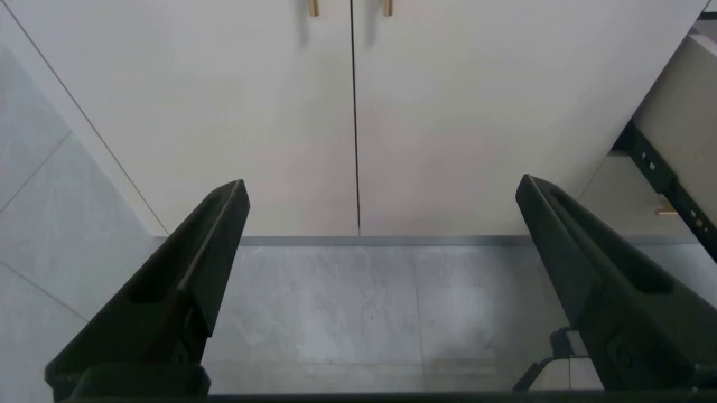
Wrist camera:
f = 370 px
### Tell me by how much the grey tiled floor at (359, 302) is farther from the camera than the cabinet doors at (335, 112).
approximately 289 millimeters

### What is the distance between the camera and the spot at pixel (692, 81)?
approximately 468 millimeters

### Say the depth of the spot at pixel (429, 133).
approximately 577 millimeters

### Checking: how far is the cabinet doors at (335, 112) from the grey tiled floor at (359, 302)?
approximately 465 millimeters

